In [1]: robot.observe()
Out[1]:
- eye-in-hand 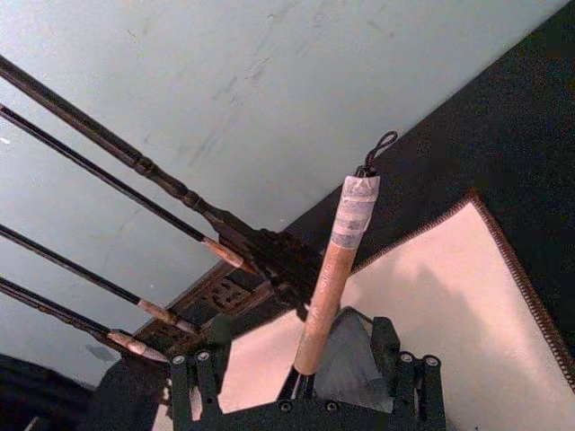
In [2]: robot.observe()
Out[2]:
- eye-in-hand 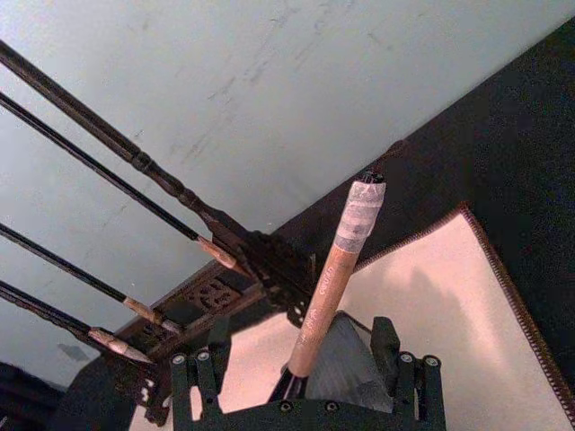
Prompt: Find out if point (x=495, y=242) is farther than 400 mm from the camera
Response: no

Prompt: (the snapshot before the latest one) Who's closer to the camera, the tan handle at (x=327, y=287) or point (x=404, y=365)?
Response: point (x=404, y=365)

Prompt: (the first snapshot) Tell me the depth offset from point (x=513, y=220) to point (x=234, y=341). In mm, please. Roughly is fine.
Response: about 192 mm

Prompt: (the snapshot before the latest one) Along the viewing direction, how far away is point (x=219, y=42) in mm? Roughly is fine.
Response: about 355 mm

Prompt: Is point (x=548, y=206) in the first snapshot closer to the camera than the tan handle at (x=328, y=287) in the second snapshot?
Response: no

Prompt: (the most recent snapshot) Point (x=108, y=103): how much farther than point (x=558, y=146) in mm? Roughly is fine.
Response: about 158 mm

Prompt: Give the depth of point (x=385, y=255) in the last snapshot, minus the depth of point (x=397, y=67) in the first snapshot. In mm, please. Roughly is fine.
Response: -52 mm

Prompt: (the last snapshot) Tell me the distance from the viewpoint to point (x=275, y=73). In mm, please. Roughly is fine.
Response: about 371 mm

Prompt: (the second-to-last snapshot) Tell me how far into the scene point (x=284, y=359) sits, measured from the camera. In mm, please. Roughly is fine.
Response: about 338 mm

